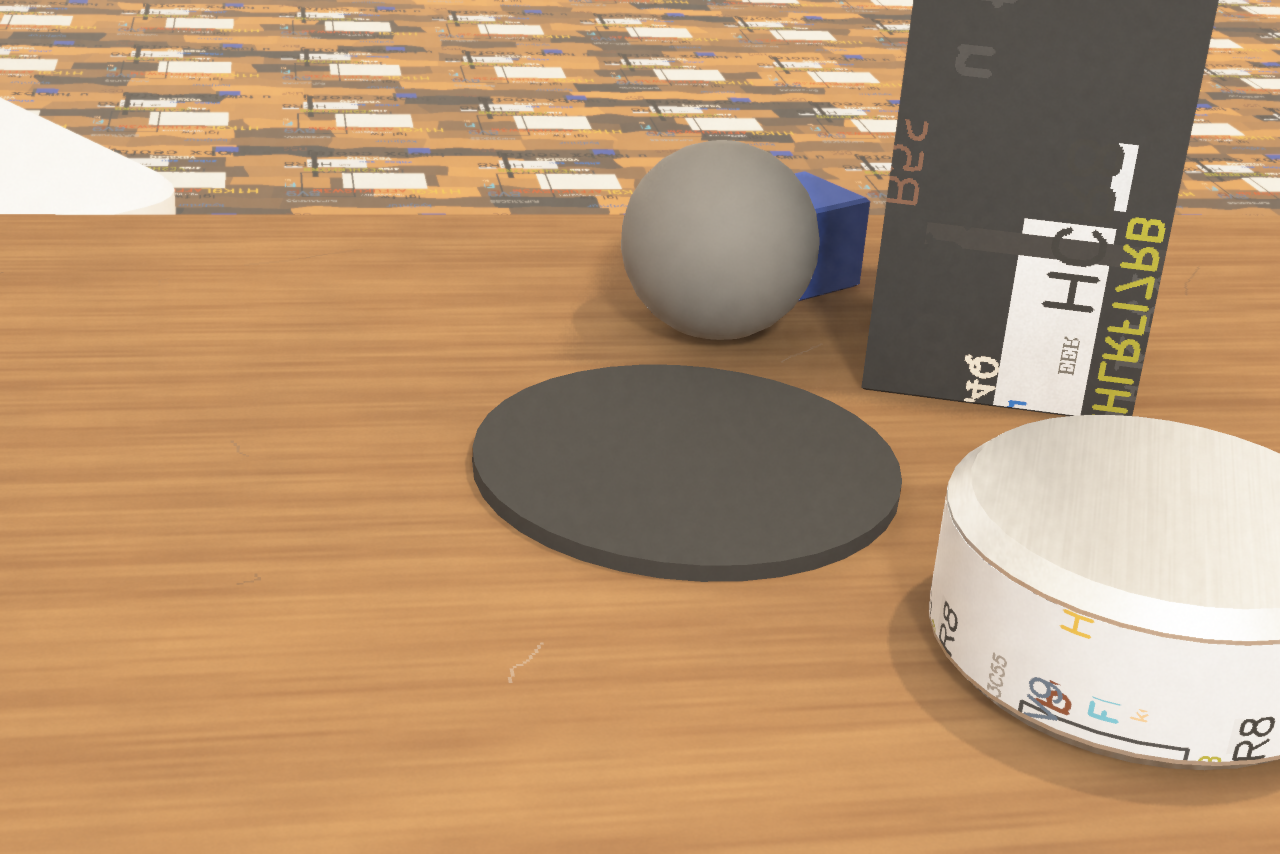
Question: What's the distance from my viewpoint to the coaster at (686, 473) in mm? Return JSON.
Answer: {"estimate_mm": 424}

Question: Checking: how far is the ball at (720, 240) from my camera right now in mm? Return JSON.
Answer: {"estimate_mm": 469}

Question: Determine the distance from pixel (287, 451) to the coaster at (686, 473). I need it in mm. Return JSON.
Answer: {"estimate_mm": 93}

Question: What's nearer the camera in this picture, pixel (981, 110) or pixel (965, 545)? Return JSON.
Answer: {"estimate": "pixel (965, 545)"}

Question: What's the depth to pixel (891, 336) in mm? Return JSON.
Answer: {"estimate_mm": 472}

